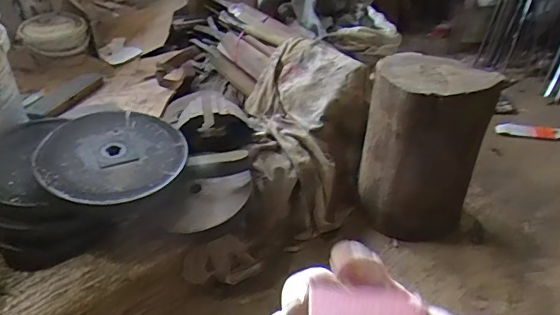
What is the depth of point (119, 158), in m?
0.710
